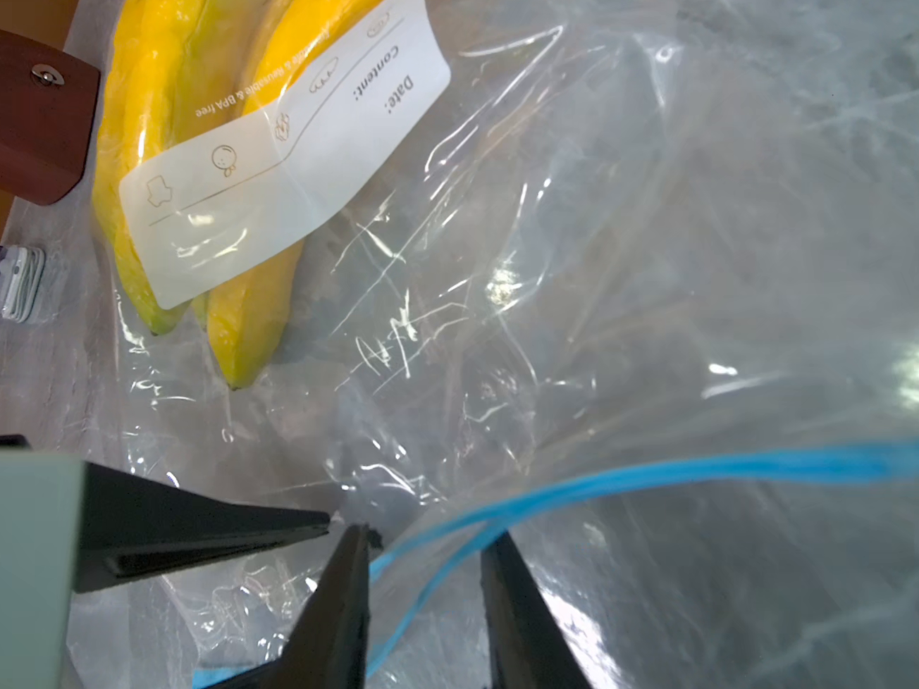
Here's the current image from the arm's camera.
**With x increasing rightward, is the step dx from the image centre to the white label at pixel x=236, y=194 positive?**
no

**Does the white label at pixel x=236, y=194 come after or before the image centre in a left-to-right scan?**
before

